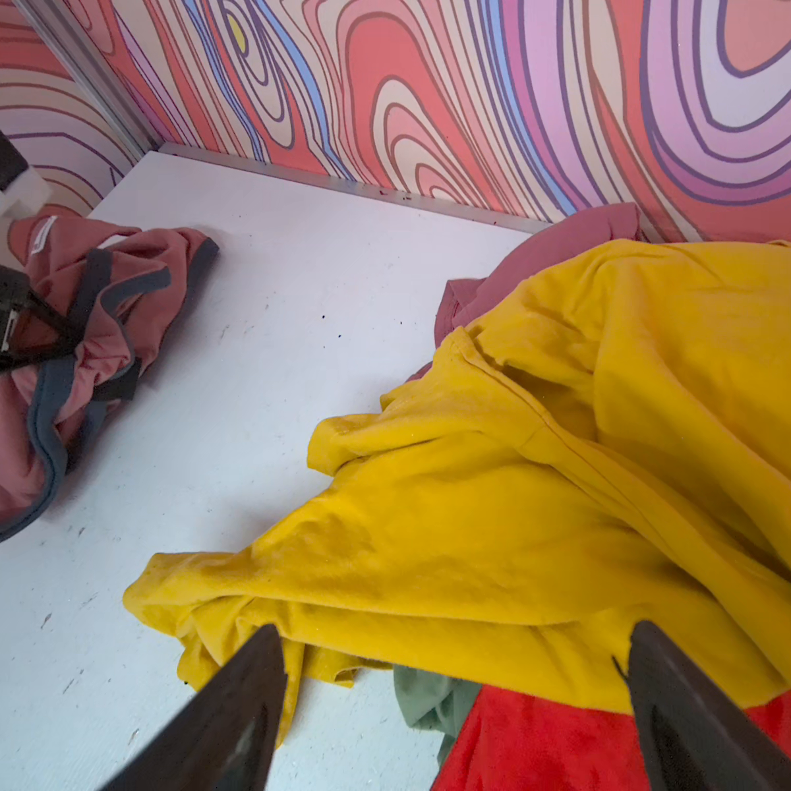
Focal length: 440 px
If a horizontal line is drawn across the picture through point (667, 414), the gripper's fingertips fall below it.
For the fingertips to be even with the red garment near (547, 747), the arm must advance 4.5 centimeters.
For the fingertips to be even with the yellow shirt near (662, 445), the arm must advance 10.8 centimeters.
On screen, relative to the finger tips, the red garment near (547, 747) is lower.
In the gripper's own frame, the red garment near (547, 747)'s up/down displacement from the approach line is 12.7 centimeters down.
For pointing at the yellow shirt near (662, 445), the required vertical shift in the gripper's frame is down.
